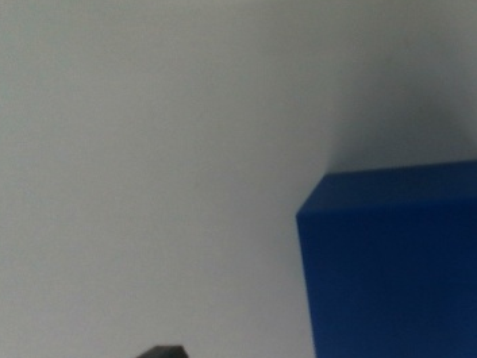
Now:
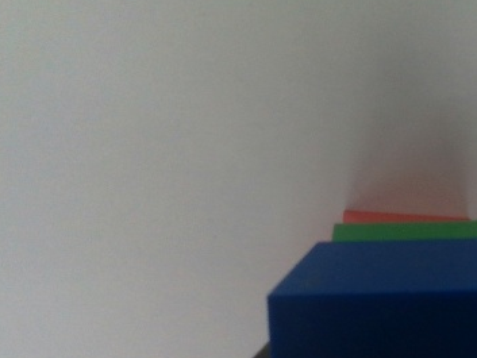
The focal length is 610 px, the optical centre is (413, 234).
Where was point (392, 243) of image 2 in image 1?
moved
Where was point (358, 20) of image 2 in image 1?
out of view
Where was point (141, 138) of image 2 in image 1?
out of view
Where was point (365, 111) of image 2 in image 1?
out of view
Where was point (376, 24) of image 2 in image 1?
out of view
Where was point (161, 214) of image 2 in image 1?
out of view
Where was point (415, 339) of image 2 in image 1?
moved
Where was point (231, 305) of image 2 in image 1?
out of view
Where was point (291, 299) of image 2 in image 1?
on the gripper
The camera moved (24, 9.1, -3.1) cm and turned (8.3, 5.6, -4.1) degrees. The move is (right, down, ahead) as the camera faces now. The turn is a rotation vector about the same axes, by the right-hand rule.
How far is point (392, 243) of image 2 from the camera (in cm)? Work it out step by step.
Same point in image 1: it moved, so can't triangulate
Estimated depth ≈ 14.7 cm
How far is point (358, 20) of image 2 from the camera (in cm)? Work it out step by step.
Same point in image 1: out of view, so can't triangulate
Estimated depth ≈ 23.1 cm
